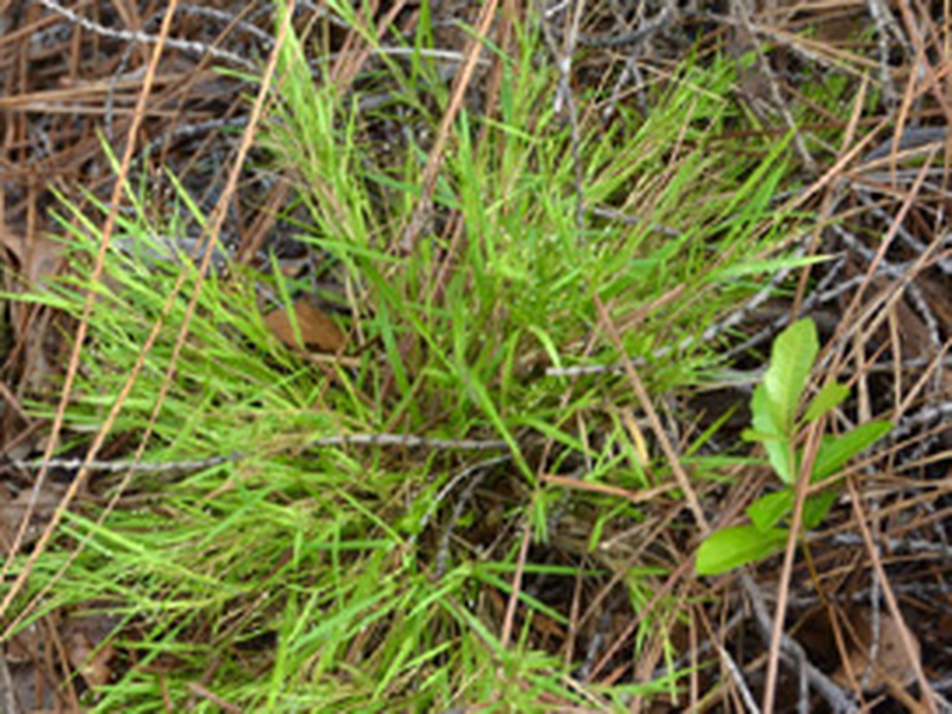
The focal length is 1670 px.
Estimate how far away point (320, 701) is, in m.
0.724
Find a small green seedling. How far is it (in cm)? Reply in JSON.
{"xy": [785, 453], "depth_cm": 68.7}
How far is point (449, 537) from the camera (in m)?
0.764
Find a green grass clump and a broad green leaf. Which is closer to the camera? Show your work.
Green grass clump: at (397, 460), depth ~ 78.8 cm
Broad green leaf: at (785, 379), depth ~ 68.2 cm
Comparison: 68.2 < 78.8
Closer to the camera: broad green leaf
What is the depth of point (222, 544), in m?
0.770
